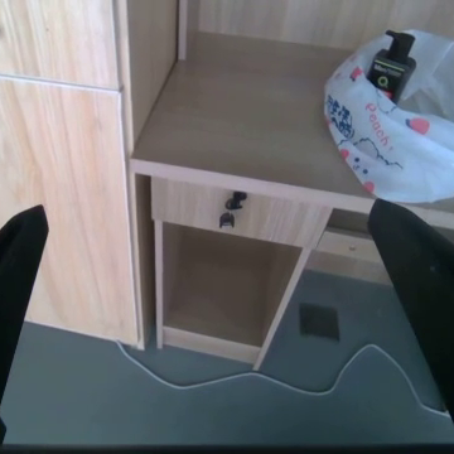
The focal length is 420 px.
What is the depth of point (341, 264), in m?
1.221
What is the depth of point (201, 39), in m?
0.834
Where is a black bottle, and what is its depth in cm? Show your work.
Location: (392, 63)
Opposite edges: (375, 55), (411, 72)
Size in the image = sqrt((411 - 375)^2 + (72 - 55)^2) = 40 px
True size: about 5.9 cm
Depth = focal length * true size / size in the image = 420 * 5.9 / 40 = 62.0 cm
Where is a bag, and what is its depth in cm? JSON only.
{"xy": [418, 145], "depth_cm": 52.2}
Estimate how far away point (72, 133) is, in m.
0.593
